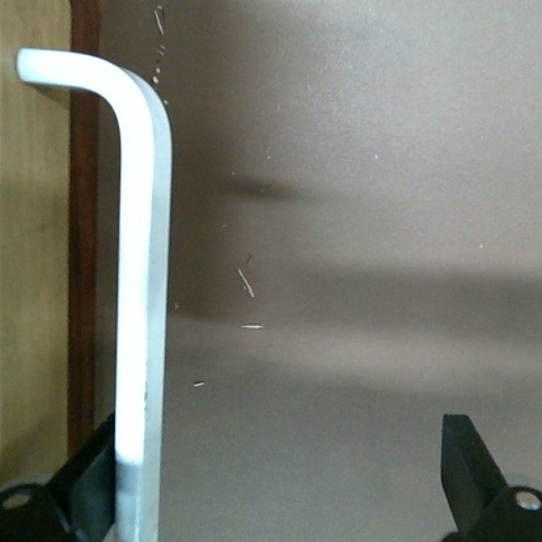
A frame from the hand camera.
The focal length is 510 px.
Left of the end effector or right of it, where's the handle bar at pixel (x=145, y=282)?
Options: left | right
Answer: left
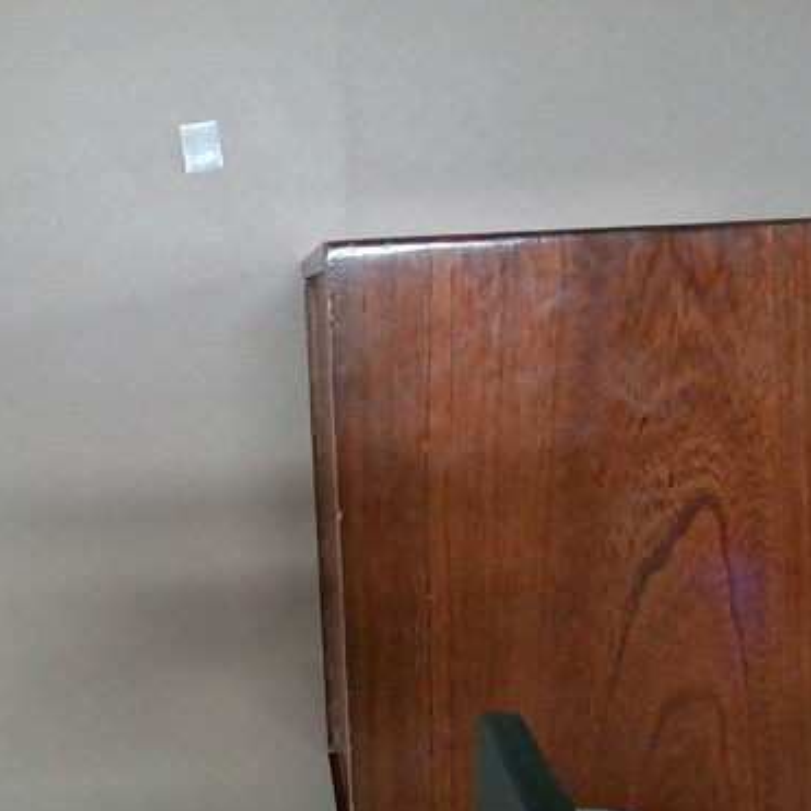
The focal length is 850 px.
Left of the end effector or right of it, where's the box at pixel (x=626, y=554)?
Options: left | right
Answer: right
